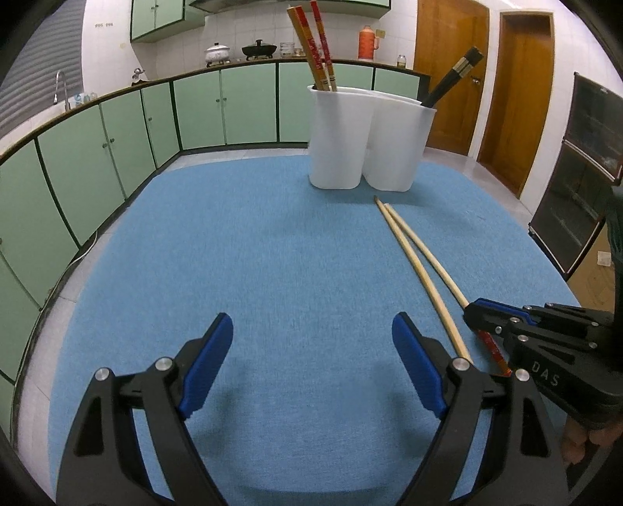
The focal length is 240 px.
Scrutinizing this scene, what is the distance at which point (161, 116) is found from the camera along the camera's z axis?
139.2cm

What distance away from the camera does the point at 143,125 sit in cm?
120.5

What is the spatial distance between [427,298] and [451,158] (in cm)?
252.7

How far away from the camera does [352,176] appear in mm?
277

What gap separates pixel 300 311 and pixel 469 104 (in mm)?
2939

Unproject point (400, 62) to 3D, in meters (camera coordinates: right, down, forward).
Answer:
(0.683, -1.497, 1.324)

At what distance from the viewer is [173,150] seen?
5.544ft

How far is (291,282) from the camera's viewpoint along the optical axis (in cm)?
17.9

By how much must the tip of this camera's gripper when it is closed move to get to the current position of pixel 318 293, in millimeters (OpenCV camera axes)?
(5, -6, 42)

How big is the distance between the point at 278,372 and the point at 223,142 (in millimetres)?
2120

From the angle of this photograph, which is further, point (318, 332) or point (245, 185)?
point (245, 185)

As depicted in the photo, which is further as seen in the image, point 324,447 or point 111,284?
point 111,284

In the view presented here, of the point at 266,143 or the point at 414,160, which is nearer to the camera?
the point at 414,160

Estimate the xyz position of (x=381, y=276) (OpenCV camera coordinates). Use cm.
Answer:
(5.5, 1.7, 18.6)

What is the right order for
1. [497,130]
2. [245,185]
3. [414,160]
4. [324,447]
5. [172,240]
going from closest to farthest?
[324,447] → [172,240] → [414,160] → [245,185] → [497,130]

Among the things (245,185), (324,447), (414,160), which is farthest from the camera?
(245,185)

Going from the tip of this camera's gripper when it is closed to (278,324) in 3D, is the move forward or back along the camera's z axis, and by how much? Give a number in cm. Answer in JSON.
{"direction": "forward", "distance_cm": 2.1}

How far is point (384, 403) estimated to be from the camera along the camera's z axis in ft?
0.371

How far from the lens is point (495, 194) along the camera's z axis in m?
1.532

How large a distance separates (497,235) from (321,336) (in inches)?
10.17

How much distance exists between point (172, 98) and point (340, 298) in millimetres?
2232

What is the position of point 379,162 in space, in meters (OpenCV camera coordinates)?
(0.081, -0.111, 0.268)

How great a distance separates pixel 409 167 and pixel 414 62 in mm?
2396

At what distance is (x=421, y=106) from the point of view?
0.208 meters

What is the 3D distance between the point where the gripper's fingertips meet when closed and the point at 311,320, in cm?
2.7

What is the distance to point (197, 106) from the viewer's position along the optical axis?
155.7cm

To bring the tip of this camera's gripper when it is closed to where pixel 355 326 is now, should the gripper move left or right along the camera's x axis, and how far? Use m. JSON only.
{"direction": "right", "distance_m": 0.029}
